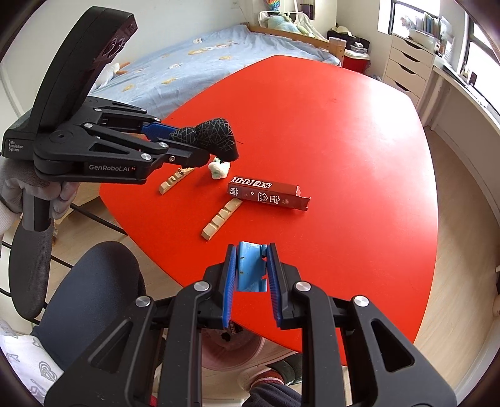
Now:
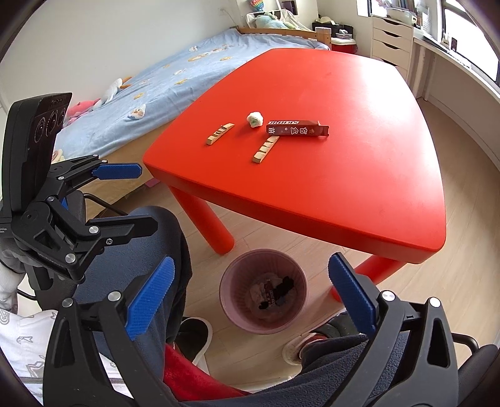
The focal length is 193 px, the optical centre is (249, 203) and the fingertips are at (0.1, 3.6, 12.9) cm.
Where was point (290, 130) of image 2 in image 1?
[257, 196]
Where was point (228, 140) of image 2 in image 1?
[183, 191]
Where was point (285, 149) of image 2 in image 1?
[245, 222]
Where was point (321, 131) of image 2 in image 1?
[297, 204]
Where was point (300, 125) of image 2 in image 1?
[271, 191]
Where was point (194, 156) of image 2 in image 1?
[143, 206]
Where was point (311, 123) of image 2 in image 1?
[287, 190]
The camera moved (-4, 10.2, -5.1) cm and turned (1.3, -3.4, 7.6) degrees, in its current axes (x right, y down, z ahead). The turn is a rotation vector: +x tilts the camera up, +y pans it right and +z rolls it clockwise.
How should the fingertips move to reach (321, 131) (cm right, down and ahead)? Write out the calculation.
Same point in image 1: (297, 204)
Lens distortion: too large to triangulate
Depth by eye ≈ 25.5 cm
Right of the camera ≈ 10.4 cm
Down from the camera ≈ -10.4 cm
From the fingertips = (right, down, depth) − fingertips = (10.4, -10.4, 25.5) − (0.1, 3.6, 12.9) = (10.3, -14.0, 12.6) cm
Is that point where the fingertips would close? no
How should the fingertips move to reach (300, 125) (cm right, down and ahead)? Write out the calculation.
Same point in image 1: (271, 191)
Lens distortion: too large to triangulate
Depth by eye ≈ 25.9 cm
Right of the camera ≈ 7.4 cm
Down from the camera ≈ -11.4 cm
From the fingertips = (right, down, depth) − fingertips = (7.4, -11.4, 25.9) − (0.1, 3.6, 12.9) = (7.3, -15.0, 13.0) cm
Is that point where the fingertips would close? no
